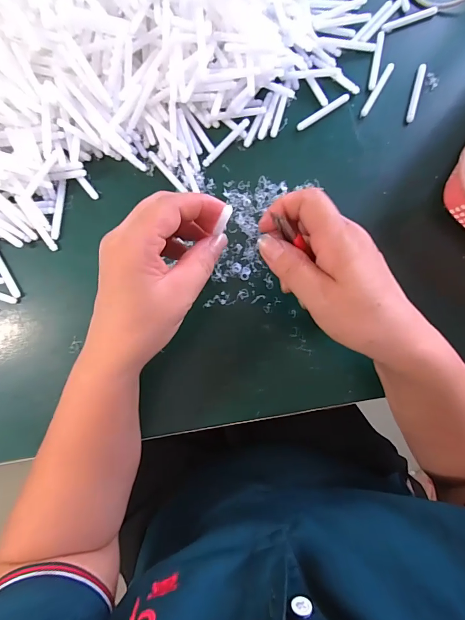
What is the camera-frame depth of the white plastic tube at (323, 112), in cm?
34.3
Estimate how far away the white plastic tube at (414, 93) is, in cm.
34.5
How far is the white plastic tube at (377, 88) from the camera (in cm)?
34.5
